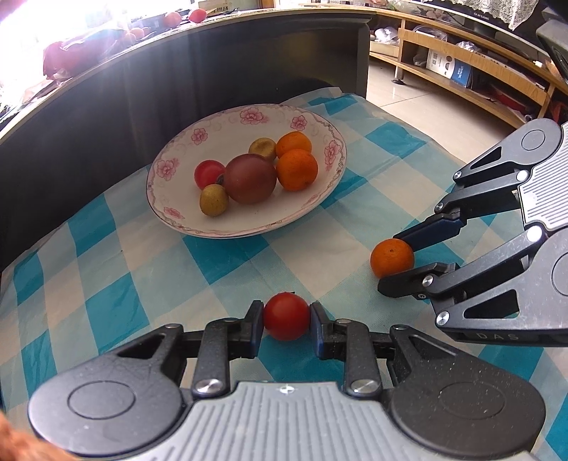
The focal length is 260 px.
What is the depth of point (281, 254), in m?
0.194
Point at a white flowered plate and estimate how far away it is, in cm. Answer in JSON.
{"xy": [312, 127], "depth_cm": 24.0}
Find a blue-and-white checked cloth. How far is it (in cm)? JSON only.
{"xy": [107, 284], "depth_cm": 18.6}
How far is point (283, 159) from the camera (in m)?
0.196
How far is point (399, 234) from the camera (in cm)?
16.7
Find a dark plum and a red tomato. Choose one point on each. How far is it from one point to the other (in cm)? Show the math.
Dark plum: at (250, 178), depth ~ 18.6 cm
Red tomato: at (286, 316), depth ~ 13.6 cm
Difference across the image ~ 9.0 cm
Depth difference = 18.6 - 13.6 = 5.0 cm
Total distance = sqrt(difference across the image**2 + depth difference**2) = sqrt(9.0**2 + 5.0**2) = 10.3 cm
